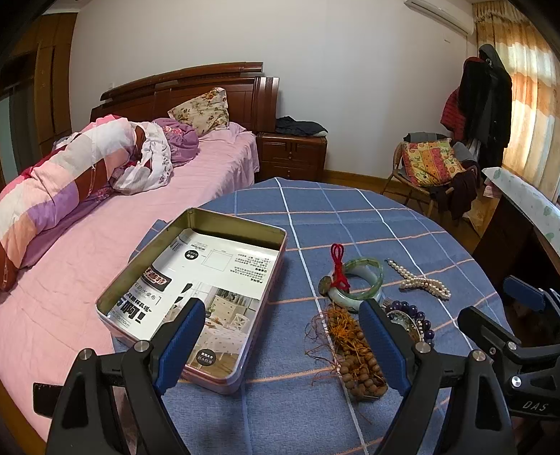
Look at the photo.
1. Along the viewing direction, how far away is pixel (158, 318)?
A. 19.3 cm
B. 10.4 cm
A. 19.3 cm
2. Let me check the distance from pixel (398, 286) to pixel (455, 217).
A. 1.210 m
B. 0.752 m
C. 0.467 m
A. 1.210 m
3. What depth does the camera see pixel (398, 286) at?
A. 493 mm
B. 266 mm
B. 266 mm
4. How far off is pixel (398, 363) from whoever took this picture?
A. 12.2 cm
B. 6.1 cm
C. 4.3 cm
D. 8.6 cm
B. 6.1 cm
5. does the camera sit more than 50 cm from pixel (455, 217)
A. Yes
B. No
A. Yes
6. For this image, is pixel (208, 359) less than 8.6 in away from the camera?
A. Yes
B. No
A. Yes
